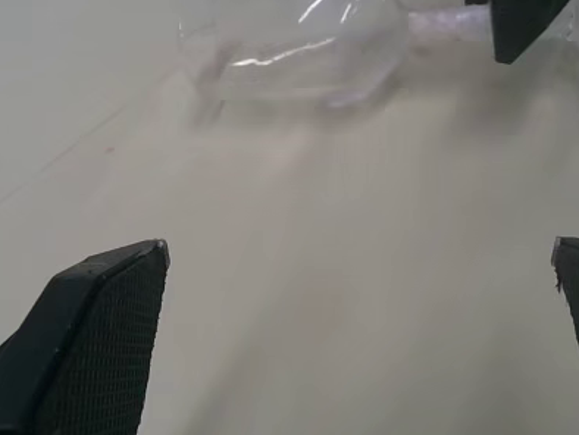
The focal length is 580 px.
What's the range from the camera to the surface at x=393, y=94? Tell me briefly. Roughly 275mm from the viewpoint.
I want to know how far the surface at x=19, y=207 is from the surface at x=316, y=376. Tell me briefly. roughly 177mm
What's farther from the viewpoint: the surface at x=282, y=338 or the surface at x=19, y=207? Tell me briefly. The surface at x=19, y=207 is more distant.
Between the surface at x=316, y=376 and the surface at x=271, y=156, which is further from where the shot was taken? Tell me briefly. It's the surface at x=271, y=156.
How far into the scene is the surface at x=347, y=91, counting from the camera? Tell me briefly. Around 267mm.
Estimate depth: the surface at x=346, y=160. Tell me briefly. Somewhere near 253mm.
